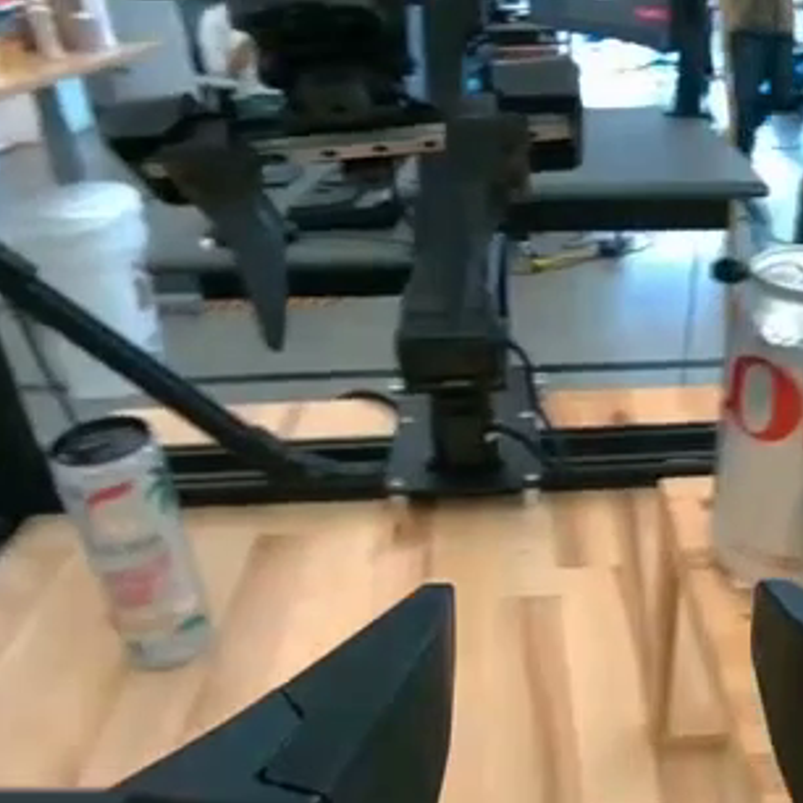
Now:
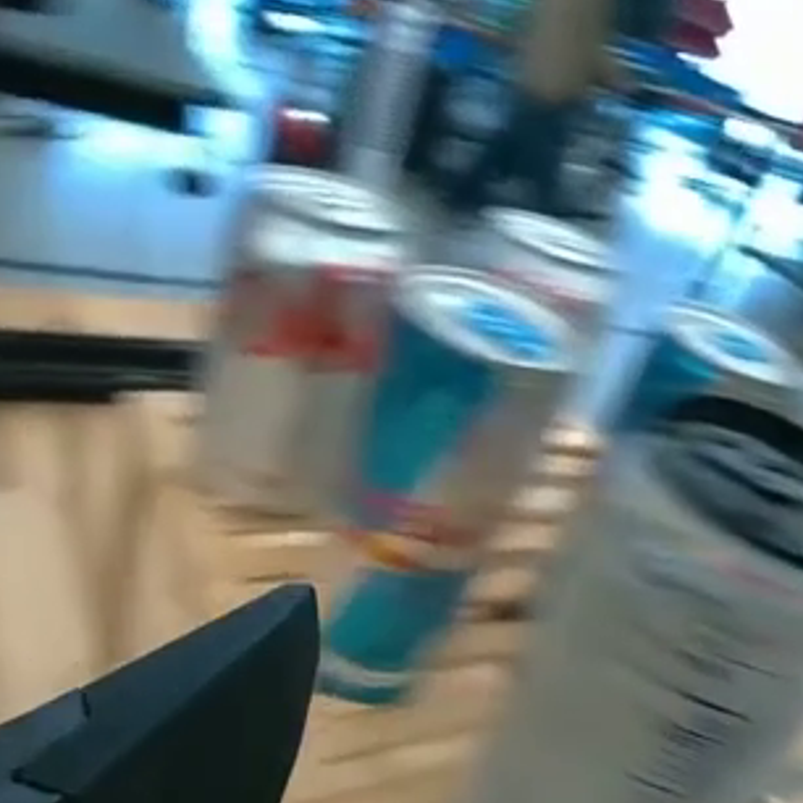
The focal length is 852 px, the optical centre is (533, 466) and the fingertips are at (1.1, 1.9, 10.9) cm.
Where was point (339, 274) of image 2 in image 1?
out of view
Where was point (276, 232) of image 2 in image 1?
[772, 314]
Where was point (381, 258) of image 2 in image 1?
out of view
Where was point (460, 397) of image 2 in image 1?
out of view
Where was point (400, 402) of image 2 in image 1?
out of view
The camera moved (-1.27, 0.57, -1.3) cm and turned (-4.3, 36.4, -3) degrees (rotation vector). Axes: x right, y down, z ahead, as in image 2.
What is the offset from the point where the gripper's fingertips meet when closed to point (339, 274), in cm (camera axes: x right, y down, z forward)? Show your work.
Same point in image 1: out of view, so can't triangulate
Depth ≈ 28.3 cm
Right of the camera = (x − centre x) × depth ÷ focal length = (339 − 533) × 28.3 ÷ 852 = -6.4 cm
Down from the camera = (y − centre y) × depth ÷ focal length = (274 − 466) × 28.3 ÷ 852 = -6.4 cm
From the fingertips = (right, down, depth) − fingertips = (-6.4, -6.4, 28.3) − (1.1, 1.9, 10.9) = (-7.5, -8.3, 17.4) cm
Is that point where the fingertips would close? no
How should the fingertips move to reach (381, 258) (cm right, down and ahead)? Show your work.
Same point in image 1: out of view, so can't triangulate
Depth ≈ 29.1 cm
Right of the camera = (x − centre x) × depth ÷ focal length = (381 − 533) × 29.1 ÷ 852 = -5.2 cm
Down from the camera = (y − centre y) × depth ÷ focal length = (258 − 466) × 29.1 ÷ 852 = -7.1 cm
From the fingertips = (right, down, depth) − fingertips = (-5.2, -7.1, 29.1) − (1.1, 1.9, 10.9) = (-6.3, -9.0, 18.2) cm
Is that point where the fingertips would close? no
